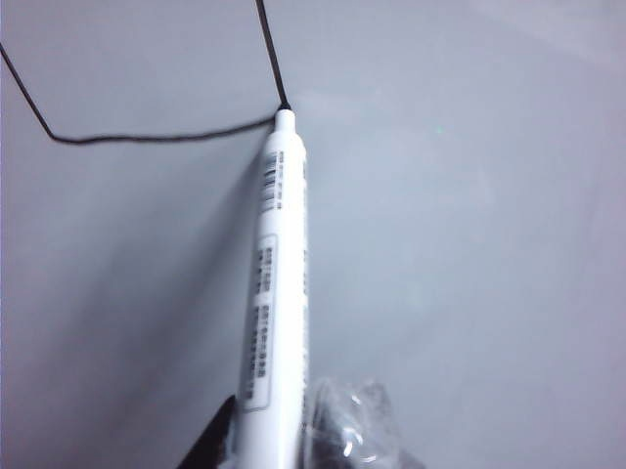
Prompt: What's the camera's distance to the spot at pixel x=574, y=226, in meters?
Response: 0.169 meters

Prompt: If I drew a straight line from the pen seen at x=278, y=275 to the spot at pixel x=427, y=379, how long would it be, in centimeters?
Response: 14.8 centimeters

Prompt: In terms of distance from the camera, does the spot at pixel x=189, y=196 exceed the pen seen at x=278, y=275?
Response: yes

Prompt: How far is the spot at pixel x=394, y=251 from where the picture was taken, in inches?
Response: 7.2 inches

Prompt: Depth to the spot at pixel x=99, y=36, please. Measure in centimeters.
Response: 14.5 centimeters

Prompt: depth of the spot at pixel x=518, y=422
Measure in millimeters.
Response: 237 millimeters

